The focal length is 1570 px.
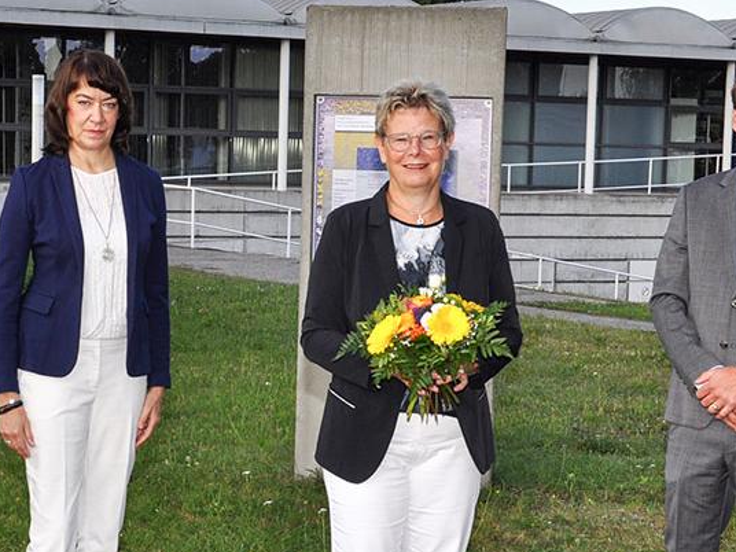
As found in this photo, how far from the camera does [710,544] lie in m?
4.92

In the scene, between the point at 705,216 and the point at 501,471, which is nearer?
the point at 705,216

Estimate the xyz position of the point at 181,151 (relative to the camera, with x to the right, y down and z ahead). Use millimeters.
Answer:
(-3462, -2316, 29013)

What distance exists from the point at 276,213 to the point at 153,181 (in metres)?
22.8

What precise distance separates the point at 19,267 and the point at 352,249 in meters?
1.06

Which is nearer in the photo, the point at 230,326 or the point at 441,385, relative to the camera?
the point at 441,385

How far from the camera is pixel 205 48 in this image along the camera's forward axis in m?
28.8

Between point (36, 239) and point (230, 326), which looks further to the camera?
point (230, 326)

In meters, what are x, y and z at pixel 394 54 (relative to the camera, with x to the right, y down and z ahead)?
(0.13, -1.06, 7.52)

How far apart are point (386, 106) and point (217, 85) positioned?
82.4 feet

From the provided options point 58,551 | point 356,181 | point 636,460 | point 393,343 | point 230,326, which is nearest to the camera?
point 393,343

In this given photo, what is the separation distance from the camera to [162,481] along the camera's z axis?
7.99 m

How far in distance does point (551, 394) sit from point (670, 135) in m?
23.4

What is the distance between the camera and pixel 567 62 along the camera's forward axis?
32.6m

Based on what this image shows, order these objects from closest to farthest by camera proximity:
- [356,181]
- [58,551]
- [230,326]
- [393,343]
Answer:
[393,343]
[58,551]
[356,181]
[230,326]

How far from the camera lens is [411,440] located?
14.1 ft

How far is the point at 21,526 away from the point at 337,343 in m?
3.20

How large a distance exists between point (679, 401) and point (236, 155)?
25009mm

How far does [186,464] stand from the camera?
8.39 metres

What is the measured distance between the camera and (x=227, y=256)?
23.4 meters

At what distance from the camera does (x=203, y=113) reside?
2919 cm

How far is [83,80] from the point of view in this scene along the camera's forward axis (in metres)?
4.71

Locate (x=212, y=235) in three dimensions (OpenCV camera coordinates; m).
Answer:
(-2.69, -0.70, 26.91)
